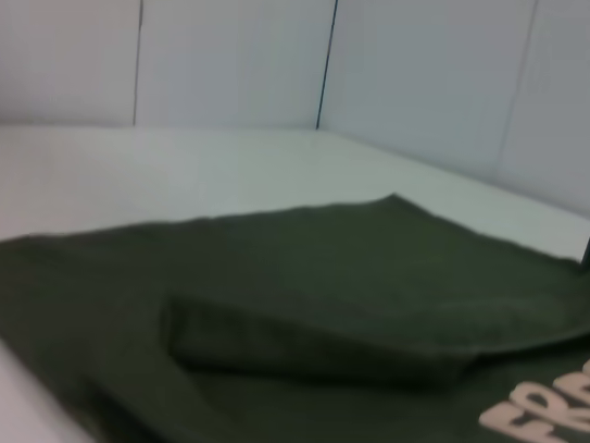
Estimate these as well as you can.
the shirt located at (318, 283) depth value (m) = 0.518
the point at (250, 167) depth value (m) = 0.883
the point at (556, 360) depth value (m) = 0.435
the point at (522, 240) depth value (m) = 0.740
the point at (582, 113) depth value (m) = 0.911
